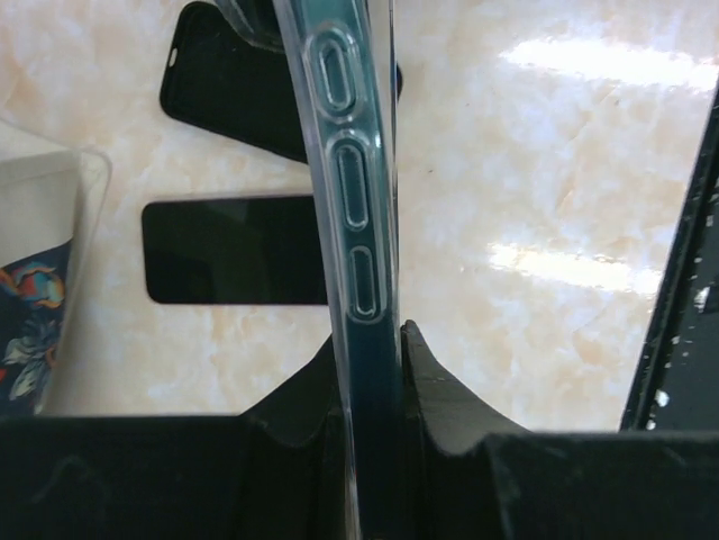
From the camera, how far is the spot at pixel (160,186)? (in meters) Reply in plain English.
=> The camera sees the spot at pixel (160,186) at a depth of 0.338 m.
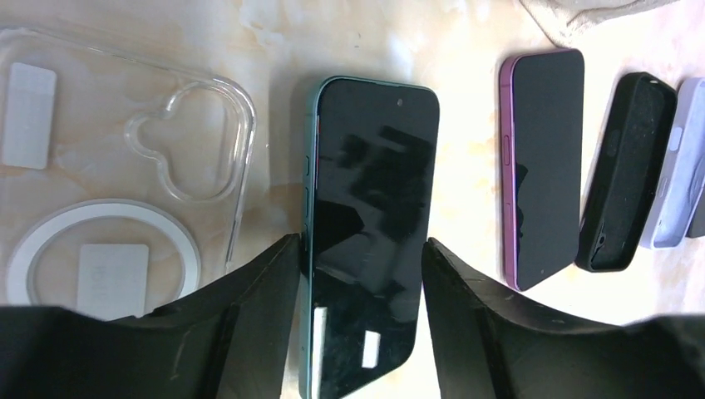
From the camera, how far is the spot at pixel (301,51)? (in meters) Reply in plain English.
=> The camera sees the spot at pixel (301,51) at a depth of 0.143 m.
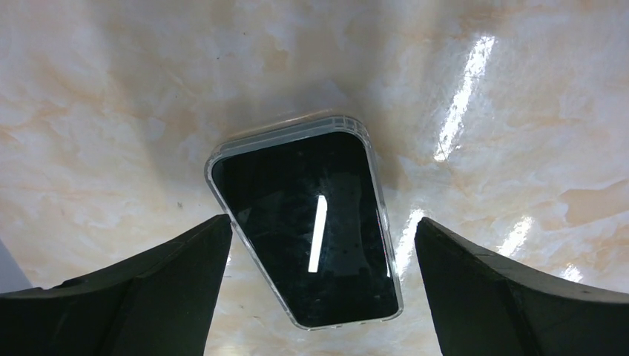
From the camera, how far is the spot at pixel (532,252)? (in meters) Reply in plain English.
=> The camera sees the spot at pixel (532,252) at a depth of 0.192 m.
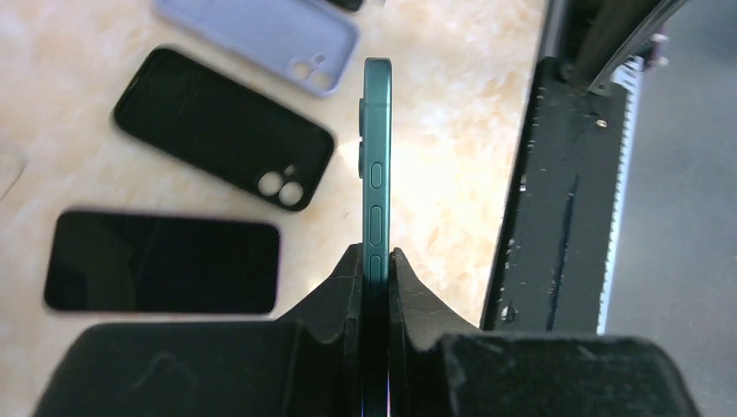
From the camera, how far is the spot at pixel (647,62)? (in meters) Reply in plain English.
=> The camera sees the spot at pixel (647,62) at a depth of 0.439 m.
